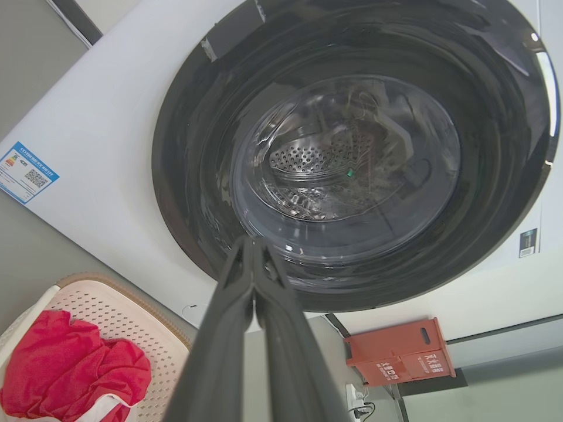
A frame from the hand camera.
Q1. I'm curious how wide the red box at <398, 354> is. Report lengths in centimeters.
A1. roughly 44.6 centimeters

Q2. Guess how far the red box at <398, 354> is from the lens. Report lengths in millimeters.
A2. roughly 1291 millimeters

